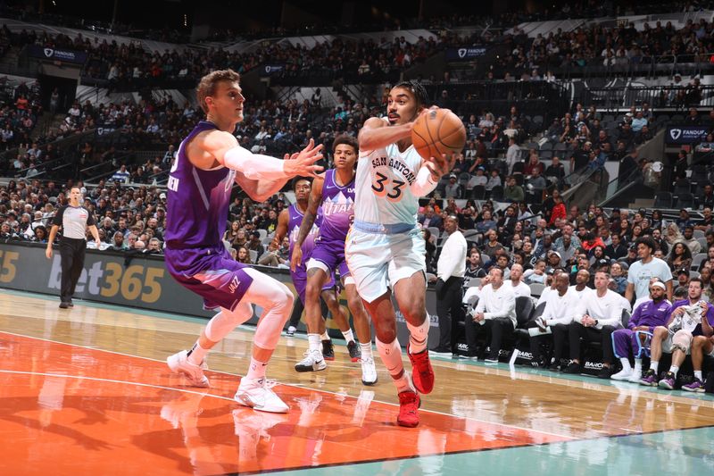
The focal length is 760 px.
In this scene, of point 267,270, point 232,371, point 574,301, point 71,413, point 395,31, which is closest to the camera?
point 71,413

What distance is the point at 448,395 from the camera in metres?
6.92

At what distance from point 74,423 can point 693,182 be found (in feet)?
53.3

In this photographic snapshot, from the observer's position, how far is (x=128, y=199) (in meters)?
24.5

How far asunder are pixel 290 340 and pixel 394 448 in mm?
7284

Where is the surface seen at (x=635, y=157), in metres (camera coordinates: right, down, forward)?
(6.85, -1.98, 18.77)

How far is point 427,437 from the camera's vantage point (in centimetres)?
479

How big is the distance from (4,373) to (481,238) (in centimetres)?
1170

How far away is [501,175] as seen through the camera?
64.5 feet

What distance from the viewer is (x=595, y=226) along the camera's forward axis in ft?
48.9

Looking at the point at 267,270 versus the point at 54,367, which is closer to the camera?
the point at 54,367

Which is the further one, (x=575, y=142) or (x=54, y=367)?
(x=575, y=142)

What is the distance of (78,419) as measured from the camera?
432 cm

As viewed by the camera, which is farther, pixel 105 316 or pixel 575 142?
pixel 575 142

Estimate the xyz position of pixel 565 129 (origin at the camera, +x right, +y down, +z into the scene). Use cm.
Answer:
(570, -295, 2081)

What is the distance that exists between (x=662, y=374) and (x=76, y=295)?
12081 mm

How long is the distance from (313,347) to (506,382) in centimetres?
234

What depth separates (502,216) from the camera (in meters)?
16.8

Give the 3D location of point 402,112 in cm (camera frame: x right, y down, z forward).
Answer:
(32, -89, 540)

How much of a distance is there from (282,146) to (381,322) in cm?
2103

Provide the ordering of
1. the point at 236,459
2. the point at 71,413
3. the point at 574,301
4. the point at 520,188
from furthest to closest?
the point at 520,188
the point at 574,301
the point at 71,413
the point at 236,459

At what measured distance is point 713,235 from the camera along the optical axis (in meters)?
13.4

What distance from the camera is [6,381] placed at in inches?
209
